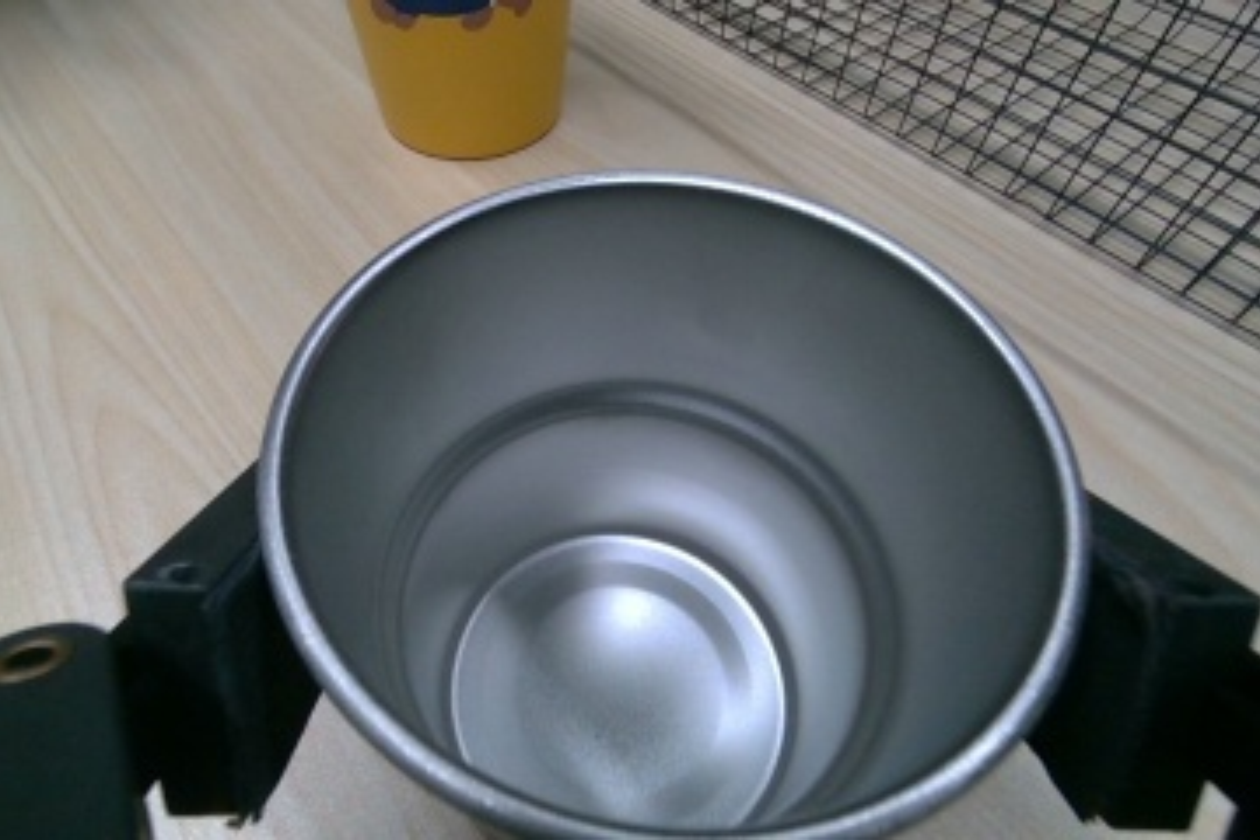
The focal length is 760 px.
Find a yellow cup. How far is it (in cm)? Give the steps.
Position in the image: (467, 71)
Endpoints: (372, 78), (561, 78)
Apparent size = 561 - 372 = 189 px
Actual size ≈ 5.6 cm
Distance from the camera = focal length × actual size / apparent size = 760 × 5.6 / 189 = 22.5 cm
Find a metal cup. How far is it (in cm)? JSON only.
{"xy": [673, 491], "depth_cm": 11.8}
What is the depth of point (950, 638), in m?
0.08
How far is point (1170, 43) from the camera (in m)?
0.28
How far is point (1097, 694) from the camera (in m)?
0.07
